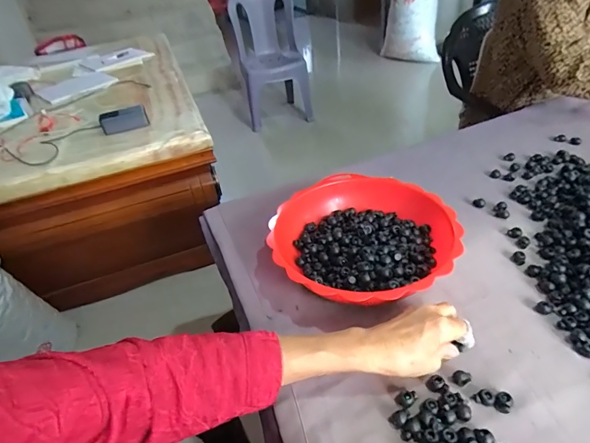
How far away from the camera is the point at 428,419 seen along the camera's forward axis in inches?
14.58

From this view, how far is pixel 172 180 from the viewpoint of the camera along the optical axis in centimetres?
116.4

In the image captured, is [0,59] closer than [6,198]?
No

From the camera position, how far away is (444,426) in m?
0.37

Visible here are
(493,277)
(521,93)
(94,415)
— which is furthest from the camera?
(521,93)

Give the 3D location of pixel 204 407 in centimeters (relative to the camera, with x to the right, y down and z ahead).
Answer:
(-8.0, 16.2, 34.1)

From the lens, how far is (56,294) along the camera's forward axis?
1.26 m

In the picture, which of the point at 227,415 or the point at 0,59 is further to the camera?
the point at 0,59

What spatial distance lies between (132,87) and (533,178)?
4.817 feet

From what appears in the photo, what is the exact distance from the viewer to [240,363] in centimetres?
34.6

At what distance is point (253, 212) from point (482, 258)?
390mm

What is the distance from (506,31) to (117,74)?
153.8 cm

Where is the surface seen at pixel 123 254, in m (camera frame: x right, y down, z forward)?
(-0.562, 0.109, 1.278)

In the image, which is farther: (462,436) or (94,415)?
(462,436)

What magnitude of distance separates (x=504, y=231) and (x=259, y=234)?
397 millimetres

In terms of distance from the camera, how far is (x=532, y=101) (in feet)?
3.12

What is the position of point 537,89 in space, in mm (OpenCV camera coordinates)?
(578, -316, 930)

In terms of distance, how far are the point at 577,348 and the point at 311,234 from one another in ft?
1.13

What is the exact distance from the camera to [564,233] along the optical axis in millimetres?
548

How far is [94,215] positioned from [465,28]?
123.8 centimetres

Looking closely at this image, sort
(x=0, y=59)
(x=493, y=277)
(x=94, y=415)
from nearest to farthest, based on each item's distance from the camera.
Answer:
1. (x=94, y=415)
2. (x=493, y=277)
3. (x=0, y=59)

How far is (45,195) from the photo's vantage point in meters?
1.05

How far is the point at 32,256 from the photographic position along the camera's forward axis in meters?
1.15
